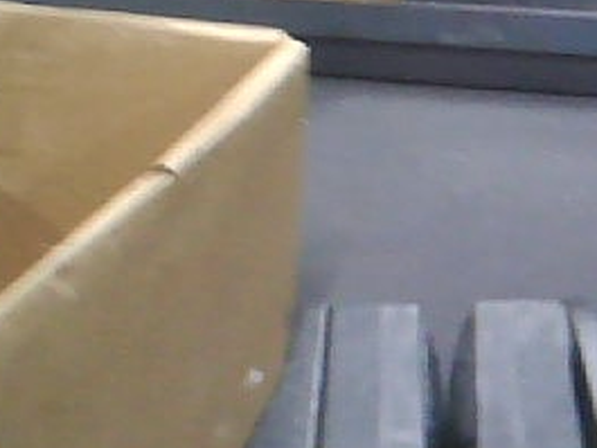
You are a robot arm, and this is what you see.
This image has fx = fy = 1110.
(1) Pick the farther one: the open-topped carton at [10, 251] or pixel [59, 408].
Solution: the open-topped carton at [10, 251]
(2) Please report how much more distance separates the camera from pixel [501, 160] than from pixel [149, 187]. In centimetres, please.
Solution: ~48.0cm
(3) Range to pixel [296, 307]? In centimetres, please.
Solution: ~67.7cm
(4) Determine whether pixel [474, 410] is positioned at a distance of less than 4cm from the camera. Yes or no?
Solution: no
